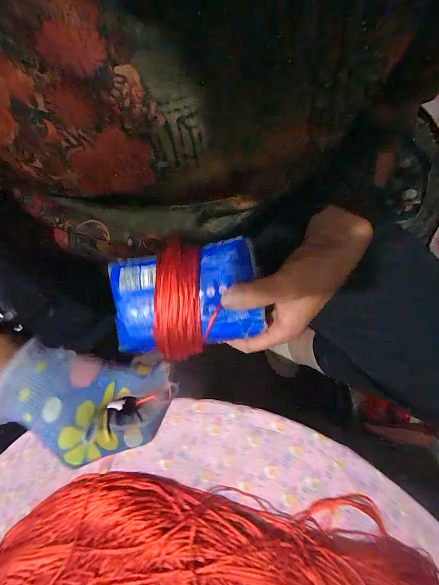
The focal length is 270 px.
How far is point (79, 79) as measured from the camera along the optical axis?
131 millimetres

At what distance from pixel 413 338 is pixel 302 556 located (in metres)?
0.622

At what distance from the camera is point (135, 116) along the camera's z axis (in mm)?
148

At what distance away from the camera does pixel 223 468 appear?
328mm

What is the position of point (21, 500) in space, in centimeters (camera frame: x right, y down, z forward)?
(-24.3, 25.3, 32.2)

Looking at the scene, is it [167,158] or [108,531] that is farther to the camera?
[108,531]

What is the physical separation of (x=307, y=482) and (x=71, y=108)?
0.413 m

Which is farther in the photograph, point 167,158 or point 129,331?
point 129,331

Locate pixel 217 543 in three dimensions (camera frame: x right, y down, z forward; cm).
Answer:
(-0.4, 27.0, 29.6)

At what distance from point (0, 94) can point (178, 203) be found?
0.122 meters

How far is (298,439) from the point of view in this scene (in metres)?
0.332

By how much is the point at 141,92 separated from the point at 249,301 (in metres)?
0.151

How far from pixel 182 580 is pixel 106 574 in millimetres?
83

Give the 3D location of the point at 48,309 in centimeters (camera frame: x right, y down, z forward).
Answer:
(-15.6, 1.5, 23.7)

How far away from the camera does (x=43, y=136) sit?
0.154 metres

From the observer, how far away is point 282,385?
644 millimetres

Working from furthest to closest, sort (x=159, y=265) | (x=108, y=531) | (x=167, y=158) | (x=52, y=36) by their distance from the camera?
(x=108, y=531), (x=159, y=265), (x=167, y=158), (x=52, y=36)

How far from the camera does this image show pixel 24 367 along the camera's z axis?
0.185 m

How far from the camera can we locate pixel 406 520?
313mm

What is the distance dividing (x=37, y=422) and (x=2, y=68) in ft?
0.684

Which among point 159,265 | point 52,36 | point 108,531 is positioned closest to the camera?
point 52,36

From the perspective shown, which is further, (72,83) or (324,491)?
(324,491)

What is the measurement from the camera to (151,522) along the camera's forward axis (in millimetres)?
296
